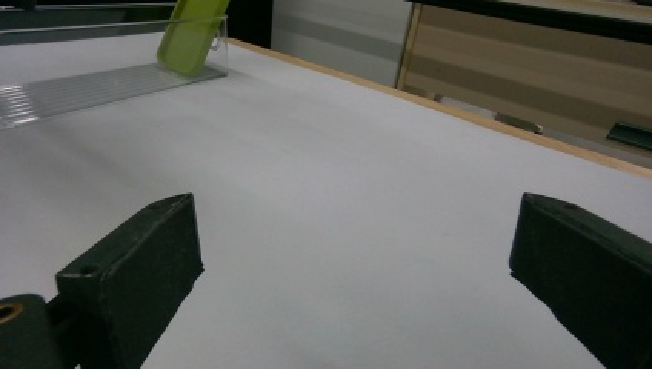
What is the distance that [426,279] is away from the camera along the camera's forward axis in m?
0.19

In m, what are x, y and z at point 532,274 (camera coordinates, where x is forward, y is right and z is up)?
(0.087, 0.054, -0.024)

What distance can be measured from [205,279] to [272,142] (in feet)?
0.53

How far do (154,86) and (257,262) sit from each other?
0.943 ft

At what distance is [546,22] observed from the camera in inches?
35.01

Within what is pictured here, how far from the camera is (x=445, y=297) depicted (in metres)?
0.18

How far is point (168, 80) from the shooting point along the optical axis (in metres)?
0.39

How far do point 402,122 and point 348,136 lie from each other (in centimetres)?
7.8

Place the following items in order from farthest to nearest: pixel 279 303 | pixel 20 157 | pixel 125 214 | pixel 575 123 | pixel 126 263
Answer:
pixel 575 123
pixel 20 157
pixel 125 214
pixel 279 303
pixel 126 263

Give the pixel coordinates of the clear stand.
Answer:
[100, 85]

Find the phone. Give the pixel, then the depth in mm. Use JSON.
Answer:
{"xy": [192, 29], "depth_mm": 385}

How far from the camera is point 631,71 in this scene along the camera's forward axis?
106.7 cm

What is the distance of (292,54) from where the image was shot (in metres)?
1.80

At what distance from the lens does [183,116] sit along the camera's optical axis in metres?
0.34

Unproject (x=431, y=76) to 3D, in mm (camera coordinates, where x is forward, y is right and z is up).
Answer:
(1463, 465, 475)

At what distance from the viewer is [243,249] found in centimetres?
19.9

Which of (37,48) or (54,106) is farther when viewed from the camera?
(54,106)

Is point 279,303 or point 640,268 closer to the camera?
point 640,268

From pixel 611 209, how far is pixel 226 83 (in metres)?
0.42
